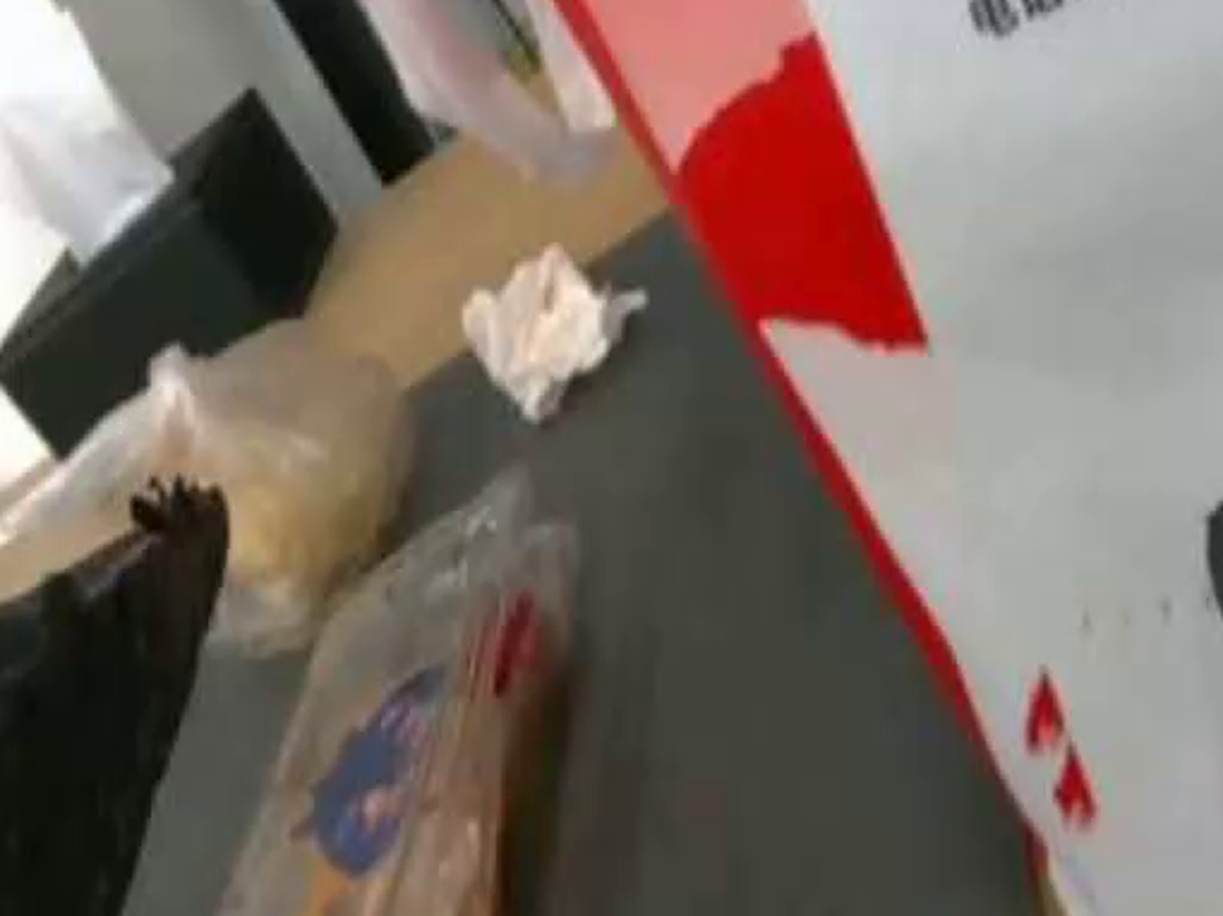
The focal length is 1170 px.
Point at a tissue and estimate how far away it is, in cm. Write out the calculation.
Position in the image: (545, 327)
Edges: (507, 278), (597, 368)
Size in the image = √((597 − 507)² + (368 − 278)²) = 127 px
True size ≈ 5.0 cm
Depth = focal length × true size ÷ size in the image = 1170 × 5.0 ÷ 127 = 46.1 cm
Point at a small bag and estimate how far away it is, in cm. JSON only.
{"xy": [279, 471], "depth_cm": 45.4}
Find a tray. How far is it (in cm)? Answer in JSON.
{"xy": [804, 914], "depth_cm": 27.4}
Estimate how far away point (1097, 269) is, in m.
0.129
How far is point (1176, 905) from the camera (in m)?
0.169
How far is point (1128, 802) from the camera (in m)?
0.164
